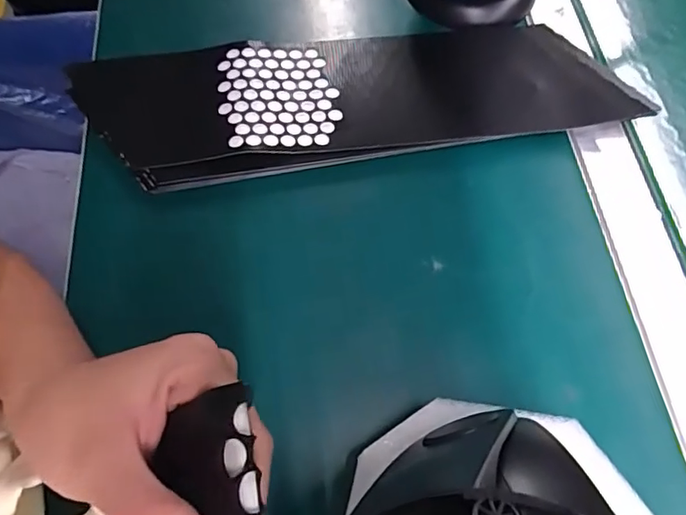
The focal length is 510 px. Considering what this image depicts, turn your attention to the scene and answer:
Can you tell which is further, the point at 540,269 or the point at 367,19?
the point at 367,19

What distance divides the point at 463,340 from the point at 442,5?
27.6 cm

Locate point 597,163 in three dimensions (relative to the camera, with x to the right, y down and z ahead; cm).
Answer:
(19.8, -7.3, 39.7)

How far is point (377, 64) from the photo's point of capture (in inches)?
14.85

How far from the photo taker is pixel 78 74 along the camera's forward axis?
0.375 meters

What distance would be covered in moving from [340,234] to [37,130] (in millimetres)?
665

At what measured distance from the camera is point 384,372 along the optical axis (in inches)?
12.60

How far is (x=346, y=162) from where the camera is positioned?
35.2 centimetres

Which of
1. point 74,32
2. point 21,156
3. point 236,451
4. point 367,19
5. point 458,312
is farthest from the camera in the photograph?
point 21,156

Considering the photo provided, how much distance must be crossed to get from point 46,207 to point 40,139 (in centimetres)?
12.3

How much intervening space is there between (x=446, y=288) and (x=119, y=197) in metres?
0.222

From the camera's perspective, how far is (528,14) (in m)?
0.420

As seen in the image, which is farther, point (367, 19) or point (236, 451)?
point (367, 19)

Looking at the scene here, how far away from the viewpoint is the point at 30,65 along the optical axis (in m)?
0.687

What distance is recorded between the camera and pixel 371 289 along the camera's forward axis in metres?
0.331

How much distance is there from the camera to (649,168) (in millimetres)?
367

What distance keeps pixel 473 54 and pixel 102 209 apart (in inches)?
11.27

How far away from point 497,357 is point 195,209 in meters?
0.217

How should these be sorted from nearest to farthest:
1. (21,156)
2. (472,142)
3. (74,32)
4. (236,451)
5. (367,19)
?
(236,451) < (472,142) < (367,19) < (74,32) < (21,156)

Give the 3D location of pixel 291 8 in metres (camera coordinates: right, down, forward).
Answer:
(-0.042, -0.201, 0.412)

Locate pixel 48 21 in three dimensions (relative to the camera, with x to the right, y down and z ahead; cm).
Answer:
(-37.0, -29.6, 64.0)

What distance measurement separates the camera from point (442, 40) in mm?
391

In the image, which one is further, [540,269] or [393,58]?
[393,58]
